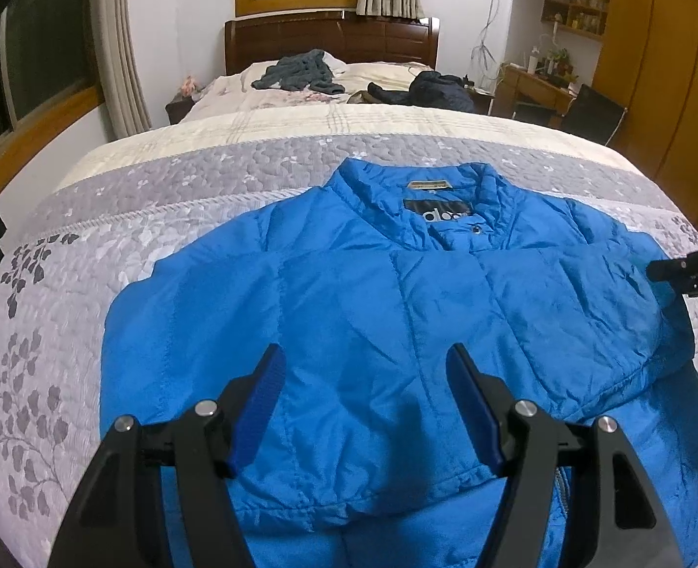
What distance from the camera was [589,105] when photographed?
3.841 ft

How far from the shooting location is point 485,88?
2.231 m

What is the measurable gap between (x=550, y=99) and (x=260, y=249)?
2.505 meters

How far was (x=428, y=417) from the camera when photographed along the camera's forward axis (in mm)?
127

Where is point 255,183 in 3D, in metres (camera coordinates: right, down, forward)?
(-0.106, -0.112, 0.315)

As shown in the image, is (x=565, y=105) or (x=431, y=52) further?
(x=431, y=52)

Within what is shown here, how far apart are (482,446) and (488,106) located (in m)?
2.890

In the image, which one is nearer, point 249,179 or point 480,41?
point 249,179

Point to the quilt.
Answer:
(70, 326)

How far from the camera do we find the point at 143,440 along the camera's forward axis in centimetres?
5.9

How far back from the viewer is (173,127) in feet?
1.585

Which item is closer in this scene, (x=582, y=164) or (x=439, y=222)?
(x=439, y=222)

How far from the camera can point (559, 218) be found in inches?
10.06

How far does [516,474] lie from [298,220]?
8.71 inches

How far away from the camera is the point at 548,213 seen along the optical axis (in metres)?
0.257

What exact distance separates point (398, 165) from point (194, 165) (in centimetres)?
27.4

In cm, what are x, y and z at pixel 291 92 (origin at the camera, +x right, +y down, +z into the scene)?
(-37.8, -119.7, 159.8)

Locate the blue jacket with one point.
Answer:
[389,346]

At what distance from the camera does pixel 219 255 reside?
20.5 cm
